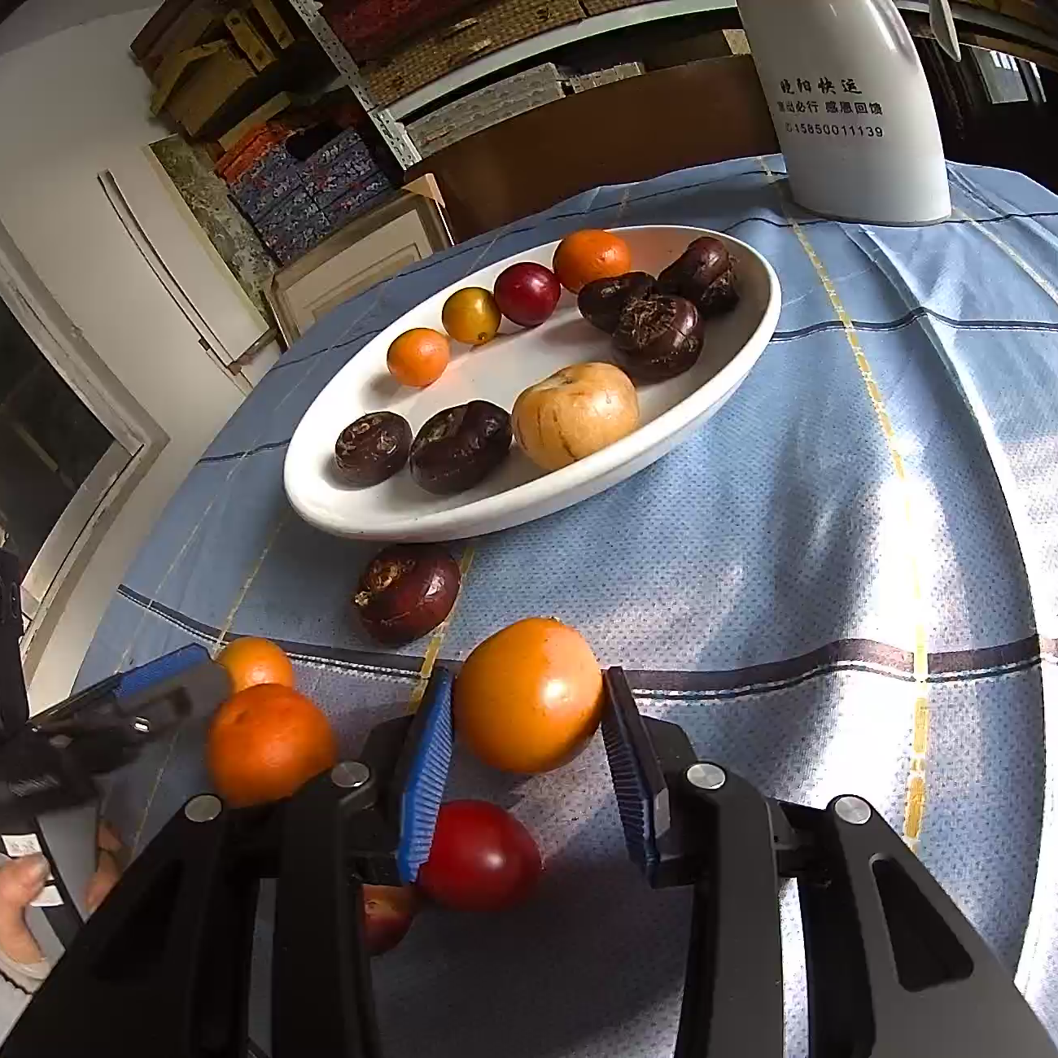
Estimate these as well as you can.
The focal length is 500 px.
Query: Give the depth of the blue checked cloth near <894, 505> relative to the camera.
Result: 12 cm
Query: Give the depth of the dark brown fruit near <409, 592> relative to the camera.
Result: 16 cm
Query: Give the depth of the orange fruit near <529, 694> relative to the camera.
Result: 10 cm
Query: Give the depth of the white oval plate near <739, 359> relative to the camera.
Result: 14 cm
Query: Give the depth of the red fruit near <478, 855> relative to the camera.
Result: 9 cm
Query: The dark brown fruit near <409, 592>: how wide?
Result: 4 cm
